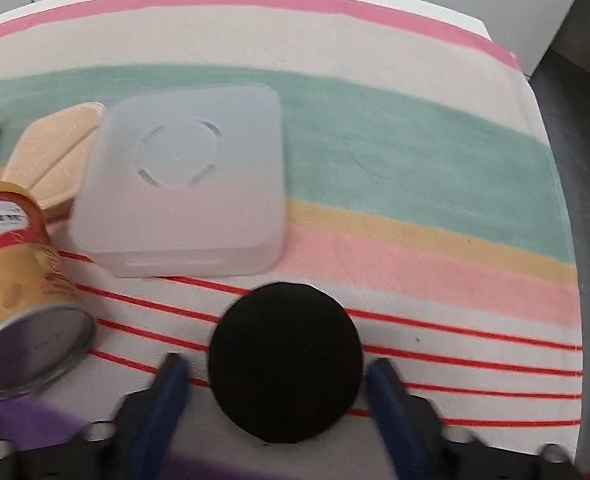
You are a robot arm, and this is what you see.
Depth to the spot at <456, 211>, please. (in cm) 15.5
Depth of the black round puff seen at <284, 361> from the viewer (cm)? 11.2
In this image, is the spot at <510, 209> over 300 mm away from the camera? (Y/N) N
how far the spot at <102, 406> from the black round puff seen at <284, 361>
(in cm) 7.2
